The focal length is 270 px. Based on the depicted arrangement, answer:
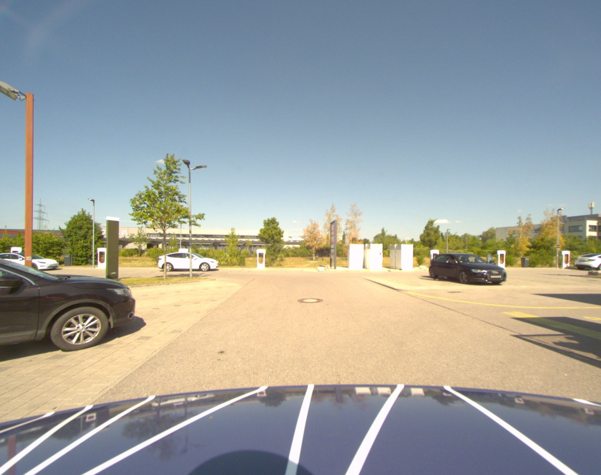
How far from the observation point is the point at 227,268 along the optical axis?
24.8 m

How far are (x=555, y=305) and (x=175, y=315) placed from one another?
10706mm

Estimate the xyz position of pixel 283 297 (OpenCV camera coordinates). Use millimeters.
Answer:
(-574, 2157, 9411)

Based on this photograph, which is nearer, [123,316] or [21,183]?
[123,316]

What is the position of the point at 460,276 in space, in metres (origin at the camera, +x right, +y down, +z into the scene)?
(7.52, 1.83, 12.05)

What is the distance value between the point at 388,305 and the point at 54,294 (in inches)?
288

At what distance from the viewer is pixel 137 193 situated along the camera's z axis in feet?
43.1

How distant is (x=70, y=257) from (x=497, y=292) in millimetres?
32187

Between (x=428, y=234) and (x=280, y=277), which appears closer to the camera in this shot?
(x=280, y=277)

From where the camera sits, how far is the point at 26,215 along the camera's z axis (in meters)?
7.77

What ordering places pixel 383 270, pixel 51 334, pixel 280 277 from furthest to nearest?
pixel 383 270 → pixel 280 277 → pixel 51 334

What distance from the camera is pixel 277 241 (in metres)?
30.9

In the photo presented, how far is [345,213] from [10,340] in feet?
133

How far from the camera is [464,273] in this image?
38.5 feet

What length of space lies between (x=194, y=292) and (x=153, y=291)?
5.60 feet

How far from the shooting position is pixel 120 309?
477 cm

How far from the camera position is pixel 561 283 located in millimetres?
12549

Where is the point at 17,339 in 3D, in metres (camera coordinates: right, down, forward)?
(-3.86, 1.40, 3.72)

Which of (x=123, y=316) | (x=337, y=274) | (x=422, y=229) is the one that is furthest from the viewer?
(x=422, y=229)

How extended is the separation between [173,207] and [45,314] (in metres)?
9.81

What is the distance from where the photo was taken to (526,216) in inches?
1920

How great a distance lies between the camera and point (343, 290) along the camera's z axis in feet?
35.0

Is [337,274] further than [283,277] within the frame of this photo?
Yes
